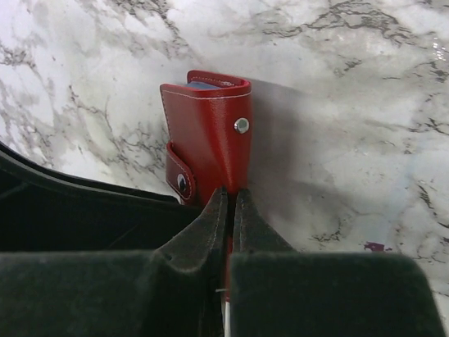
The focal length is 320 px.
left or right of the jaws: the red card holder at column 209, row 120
left

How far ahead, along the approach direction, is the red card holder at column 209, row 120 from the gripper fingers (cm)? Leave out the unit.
1.5

